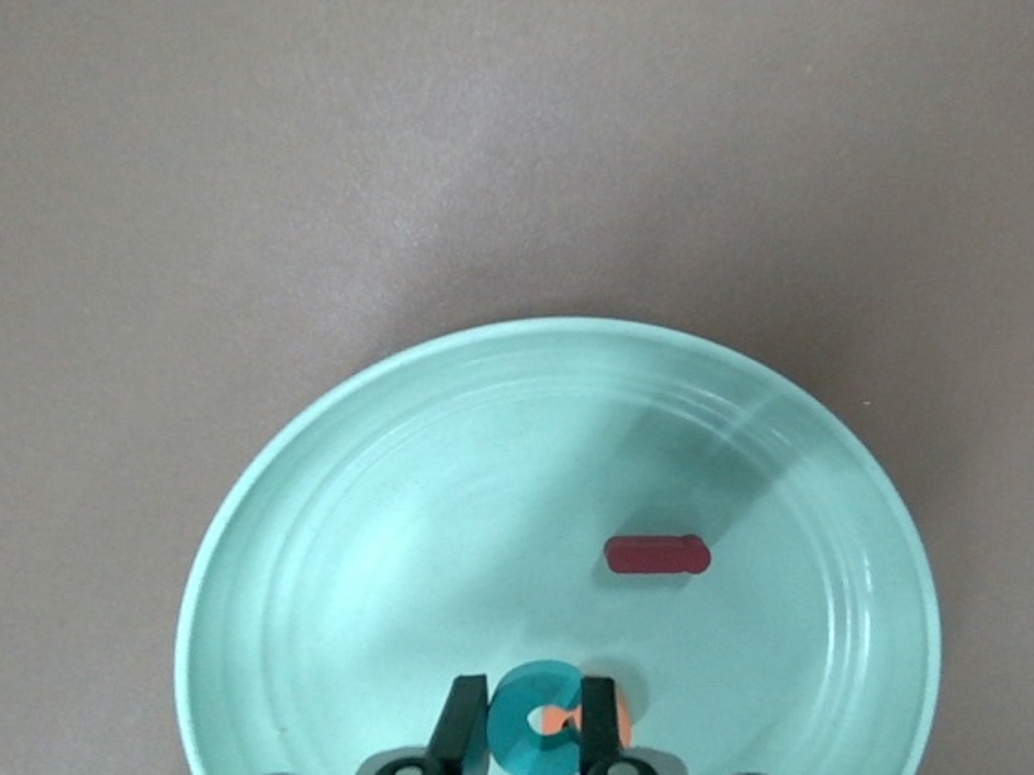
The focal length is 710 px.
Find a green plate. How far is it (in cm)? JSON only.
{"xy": [410, 542], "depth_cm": 19.3}
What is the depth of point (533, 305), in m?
0.19
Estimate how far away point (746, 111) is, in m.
0.18
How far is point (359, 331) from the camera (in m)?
0.19
